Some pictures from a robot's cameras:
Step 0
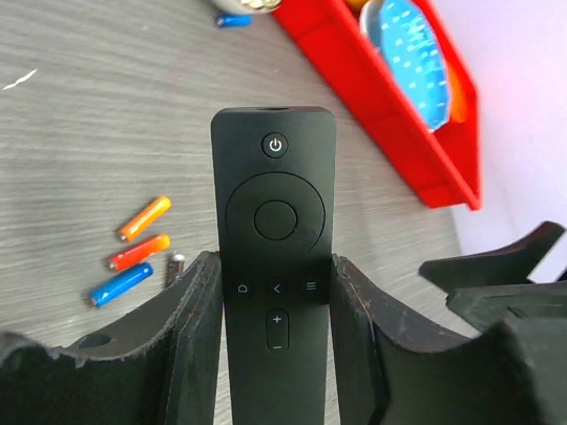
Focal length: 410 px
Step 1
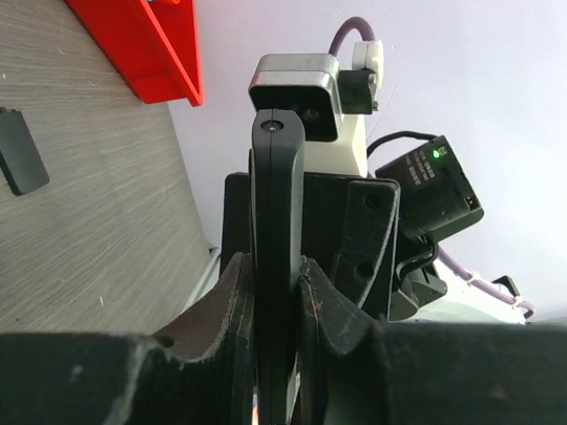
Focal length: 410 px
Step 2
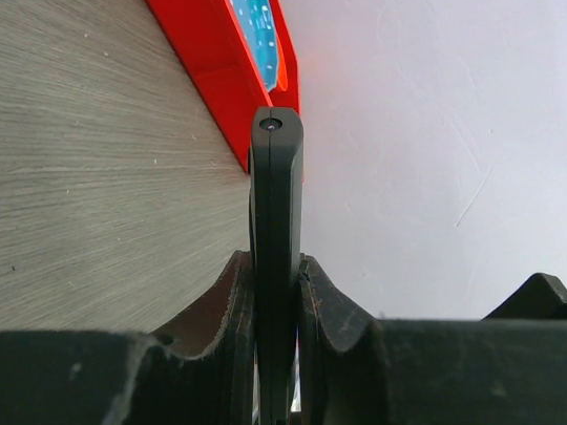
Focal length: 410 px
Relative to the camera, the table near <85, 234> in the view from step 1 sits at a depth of 36.0 centimeters.
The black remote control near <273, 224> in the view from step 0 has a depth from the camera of 13.5 centimeters.
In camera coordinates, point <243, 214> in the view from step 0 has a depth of 13.4 centimeters.
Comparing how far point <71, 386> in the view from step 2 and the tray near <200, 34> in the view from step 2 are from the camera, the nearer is point <71, 386> in the view from step 2.
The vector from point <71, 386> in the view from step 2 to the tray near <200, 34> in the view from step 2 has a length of 41.6 centimeters.
